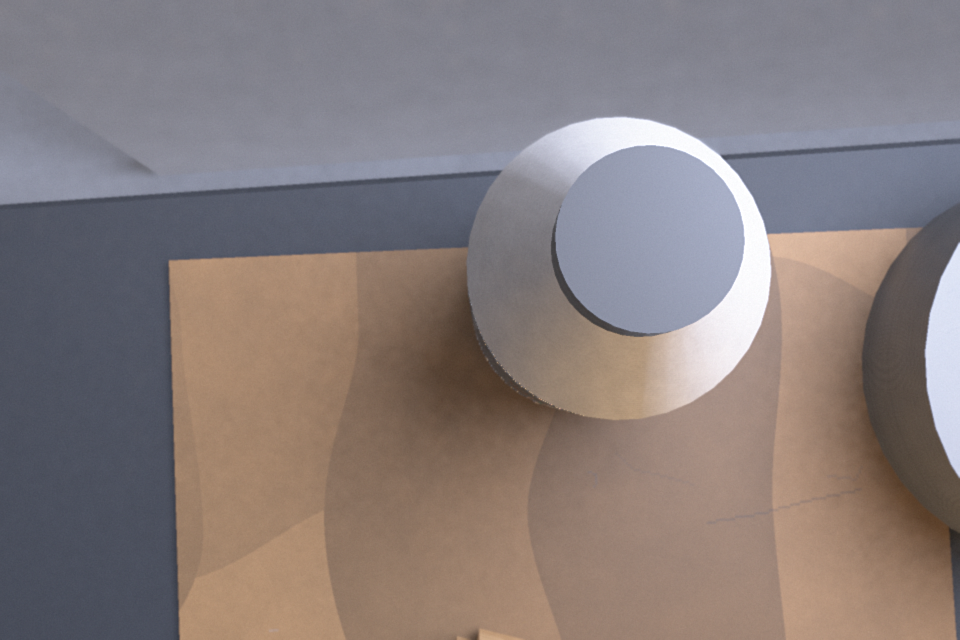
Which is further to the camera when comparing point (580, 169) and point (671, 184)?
point (580, 169)

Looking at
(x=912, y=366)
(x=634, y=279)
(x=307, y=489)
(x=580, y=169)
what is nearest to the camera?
(x=634, y=279)

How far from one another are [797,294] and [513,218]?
0.14 m

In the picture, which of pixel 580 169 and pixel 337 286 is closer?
pixel 580 169

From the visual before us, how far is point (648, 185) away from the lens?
0.621 ft

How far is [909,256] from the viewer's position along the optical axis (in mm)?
321

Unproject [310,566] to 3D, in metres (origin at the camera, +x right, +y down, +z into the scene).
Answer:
(-0.047, 0.068, 0.329)

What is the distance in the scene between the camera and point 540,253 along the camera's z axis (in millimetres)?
210

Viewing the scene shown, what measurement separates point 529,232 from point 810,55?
31.58 inches

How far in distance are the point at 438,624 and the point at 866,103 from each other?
94.1cm

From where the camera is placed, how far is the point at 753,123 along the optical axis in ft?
3.92

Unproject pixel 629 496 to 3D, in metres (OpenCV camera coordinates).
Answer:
(0.041, 0.049, 0.330)

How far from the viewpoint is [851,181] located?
0.34 meters

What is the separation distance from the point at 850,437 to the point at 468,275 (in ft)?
0.49

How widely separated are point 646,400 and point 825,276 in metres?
0.13

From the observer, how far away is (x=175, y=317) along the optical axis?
13.12 inches

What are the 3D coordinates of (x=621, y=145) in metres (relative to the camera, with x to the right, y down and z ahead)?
(0.026, -0.032, 0.219)

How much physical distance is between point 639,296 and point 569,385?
40mm

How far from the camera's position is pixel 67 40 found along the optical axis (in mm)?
783

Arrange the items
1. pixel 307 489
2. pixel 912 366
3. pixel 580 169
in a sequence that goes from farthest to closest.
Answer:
pixel 307 489 → pixel 912 366 → pixel 580 169

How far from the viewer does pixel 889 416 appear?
1.031 feet

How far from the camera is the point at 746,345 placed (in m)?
0.23

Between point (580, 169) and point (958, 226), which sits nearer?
point (580, 169)
